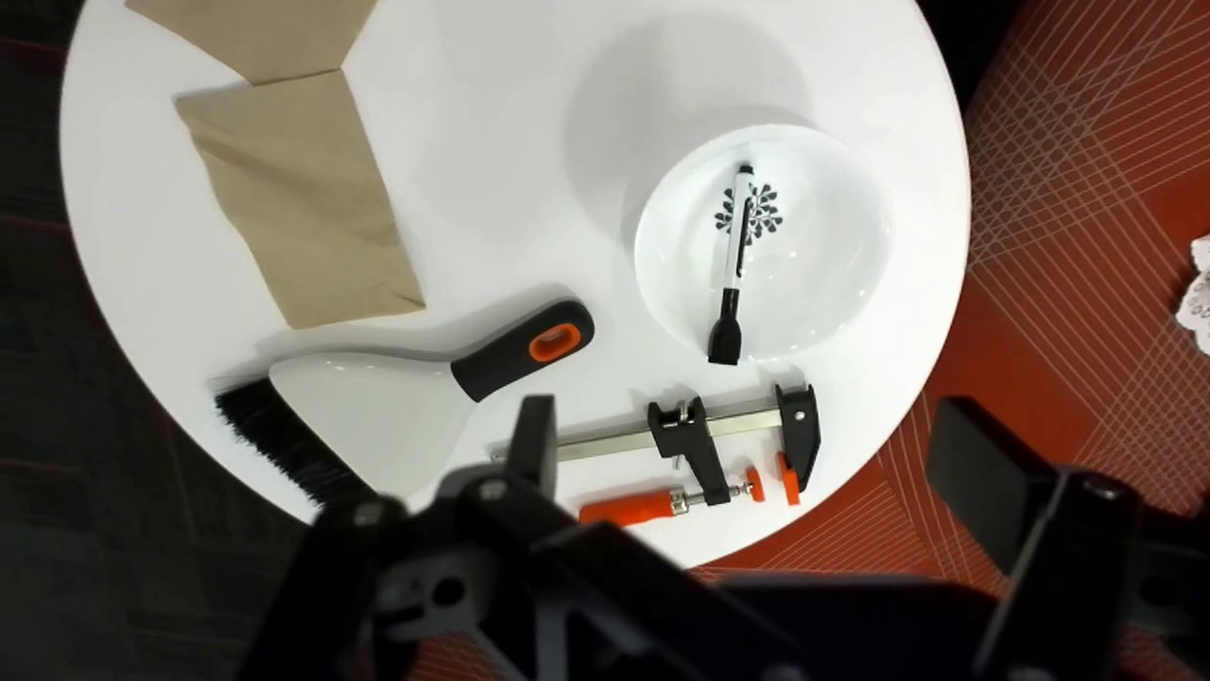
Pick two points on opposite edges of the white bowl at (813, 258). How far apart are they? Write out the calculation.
Actual span ≈ 14.5 cm
Opposite edges: (642, 294), (880, 191)
Span in pixels = √((880 − 642)² + (294 − 191)²) = 259 px
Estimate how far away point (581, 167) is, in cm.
42.8
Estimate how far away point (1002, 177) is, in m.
0.75
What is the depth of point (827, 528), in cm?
96.7
